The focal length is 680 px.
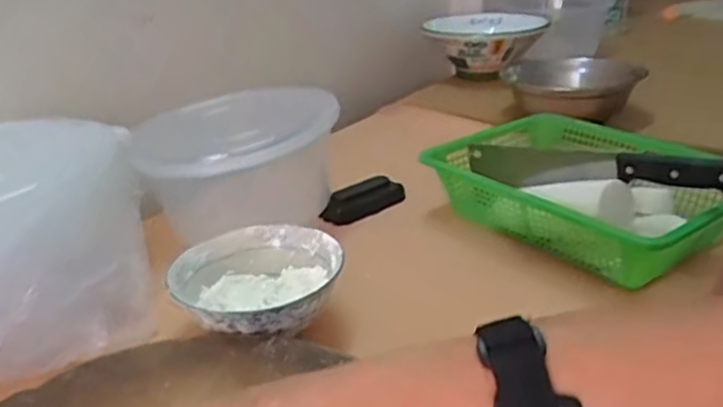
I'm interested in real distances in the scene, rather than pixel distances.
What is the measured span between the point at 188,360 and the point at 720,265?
527 mm

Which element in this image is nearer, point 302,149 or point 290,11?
point 302,149

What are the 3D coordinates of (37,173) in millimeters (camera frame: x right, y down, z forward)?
(-274, -25, 572)

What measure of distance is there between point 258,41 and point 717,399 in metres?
1.561

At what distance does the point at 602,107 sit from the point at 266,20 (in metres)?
0.919

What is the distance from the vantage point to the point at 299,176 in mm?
765

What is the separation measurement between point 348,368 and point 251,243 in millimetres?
363

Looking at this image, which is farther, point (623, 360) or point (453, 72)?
point (453, 72)

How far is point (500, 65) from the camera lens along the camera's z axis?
1.272 metres

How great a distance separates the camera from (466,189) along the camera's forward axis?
0.730m

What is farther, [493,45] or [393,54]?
[393,54]

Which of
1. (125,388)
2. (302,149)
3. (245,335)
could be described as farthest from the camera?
(302,149)

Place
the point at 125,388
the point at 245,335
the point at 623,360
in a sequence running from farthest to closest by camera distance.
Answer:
1. the point at 245,335
2. the point at 125,388
3. the point at 623,360

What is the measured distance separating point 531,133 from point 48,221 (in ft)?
1.920

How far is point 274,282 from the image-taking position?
2.046ft

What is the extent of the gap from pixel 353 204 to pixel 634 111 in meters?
0.499

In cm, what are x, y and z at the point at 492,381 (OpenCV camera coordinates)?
(5.4, 7.3, 27.8)

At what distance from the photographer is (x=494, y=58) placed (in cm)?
123.8

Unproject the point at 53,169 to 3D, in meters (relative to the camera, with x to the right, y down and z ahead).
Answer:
(-0.262, -0.029, 0.575)

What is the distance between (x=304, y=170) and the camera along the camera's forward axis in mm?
760

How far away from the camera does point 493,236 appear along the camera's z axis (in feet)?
2.359

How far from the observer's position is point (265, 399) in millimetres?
288

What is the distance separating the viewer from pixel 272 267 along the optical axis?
2.096 ft
